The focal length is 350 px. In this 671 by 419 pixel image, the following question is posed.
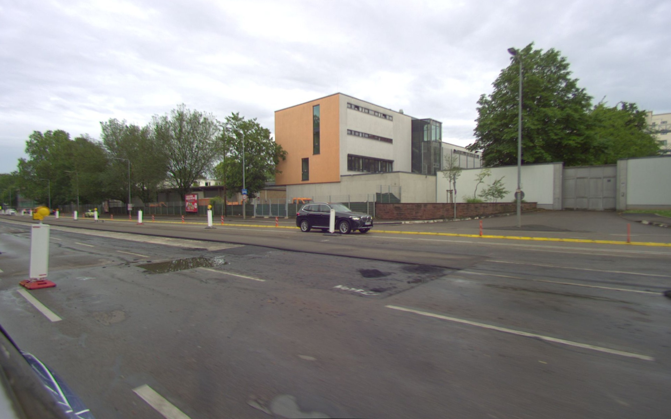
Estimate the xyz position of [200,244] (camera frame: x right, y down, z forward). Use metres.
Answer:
(-5.89, 1.60, 15.78)

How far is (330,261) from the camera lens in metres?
10.3

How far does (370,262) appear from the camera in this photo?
32.2 feet

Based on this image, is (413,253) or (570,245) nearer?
(413,253)

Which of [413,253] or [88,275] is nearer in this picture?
[88,275]

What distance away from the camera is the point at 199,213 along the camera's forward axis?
52.6 metres

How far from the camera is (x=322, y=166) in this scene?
1677 inches

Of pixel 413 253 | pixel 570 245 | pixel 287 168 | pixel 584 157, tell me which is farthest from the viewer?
pixel 287 168

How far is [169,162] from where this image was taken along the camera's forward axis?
52070 millimetres

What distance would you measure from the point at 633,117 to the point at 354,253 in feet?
187

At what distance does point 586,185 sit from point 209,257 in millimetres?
33884

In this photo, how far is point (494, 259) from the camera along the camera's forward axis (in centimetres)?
947

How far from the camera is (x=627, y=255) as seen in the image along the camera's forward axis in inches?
367

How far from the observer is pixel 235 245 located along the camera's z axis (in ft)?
48.5

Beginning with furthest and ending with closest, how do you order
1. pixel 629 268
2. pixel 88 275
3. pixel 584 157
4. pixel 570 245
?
pixel 584 157, pixel 570 245, pixel 88 275, pixel 629 268

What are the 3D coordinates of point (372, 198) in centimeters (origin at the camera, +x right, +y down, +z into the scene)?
(449, -100, 3763)

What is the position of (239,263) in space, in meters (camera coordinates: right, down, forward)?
(-2.63, 1.57, 10.10)

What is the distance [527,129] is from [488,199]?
770 centimetres

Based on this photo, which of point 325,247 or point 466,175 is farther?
point 466,175

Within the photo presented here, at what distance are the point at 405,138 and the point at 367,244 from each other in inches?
1599

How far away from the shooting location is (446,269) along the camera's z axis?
8.62 m

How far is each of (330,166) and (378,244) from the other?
29.0 meters

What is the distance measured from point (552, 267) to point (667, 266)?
2.39m
